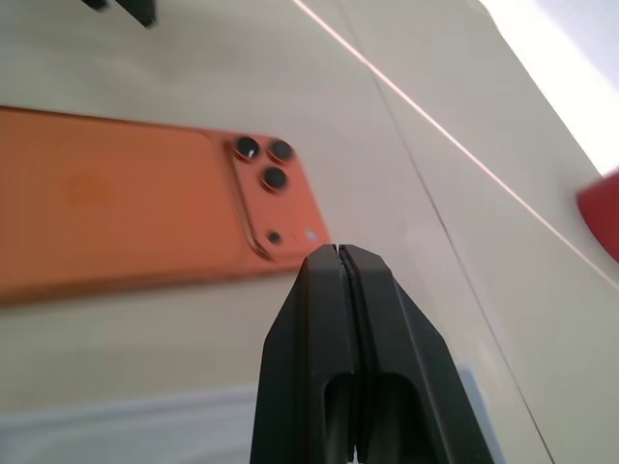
**Estimate the real-world distance between the surface at column 615, row 260 and the surface at column 430, row 185.**
about 263 mm

**What is the distance between the camera and the surface at column 615, row 260?**
about 399 mm

**In terms of depth, which comes first from the camera: the surface at column 609, row 268 or the surface at column 129, row 427?**
the surface at column 129, row 427

**Quick one: depth of the surface at column 430, row 185?**
about 295 mm

